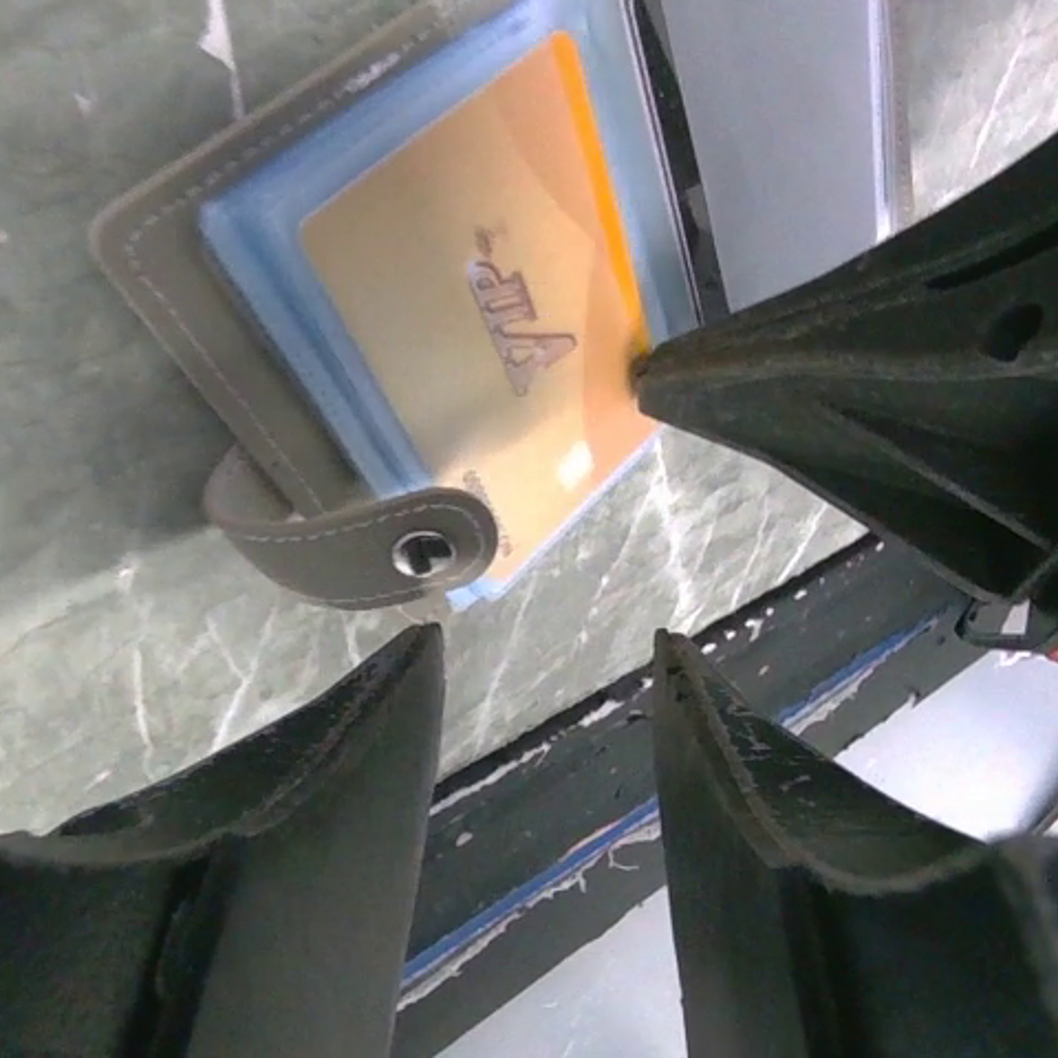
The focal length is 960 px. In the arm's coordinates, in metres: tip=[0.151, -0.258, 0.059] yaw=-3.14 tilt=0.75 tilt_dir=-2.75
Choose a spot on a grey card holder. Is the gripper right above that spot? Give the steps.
Grey card holder: pixel (362, 552)
Where the gripper would land: (380, 506)
Error right in the image ≈ -0.018 m
Error up in the image ≈ 0.014 m (measured in the arm's xy plane; from this camera angle, the point appears below the landing spot)
Image right, in the arm's axes = (cos(yaw), sin(yaw)) = (cos(-3.14), sin(-3.14)) = (-1.000, -0.002)
Image up, in the arm's axes = (-sin(yaw), cos(yaw)) = (0.002, -1.000)
Move = error right · image right + error up · image up = -0.018 · (-1.000, -0.002) + 0.014 · (0.002, -1.000) = (0.018, -0.014) m
Target = tip + move = (0.151, -0.258) + (0.018, -0.014) = (0.169, -0.272) m
Distance to move = √(0.018² + (-0.014)²) = 0.023 m
Lined up (within 0.02 m)? 0.023 ≥ 0.02, so no
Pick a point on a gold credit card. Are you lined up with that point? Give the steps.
Gold credit card: pixel (466, 243)
Where the gripper would land: (380, 506)
Error right in the image ≈ 0.012 m
Error up in the image ≈ 0.051 m
Image right, in the arm's axes = (cos(yaw), sin(yaw)) = (cos(-3.14), sin(-3.14)) = (-1.000, -0.002)
Image up, in the arm's axes = (-sin(yaw), cos(yaw)) = (0.002, -1.000)
Move = error right · image right + error up · image up = 0.012 · (-1.000, -0.002) + 0.051 · (0.002, -1.000) = (-0.012, -0.051) m
Target = tip + move = (0.151, -0.258) + (-0.012, -0.051) = (0.139, -0.309) m
Distance to move = √((-0.012)² + (-0.051)²) = 0.052 m
Lined up (within 0.02 m)? 0.052 ≥ 0.02, so no
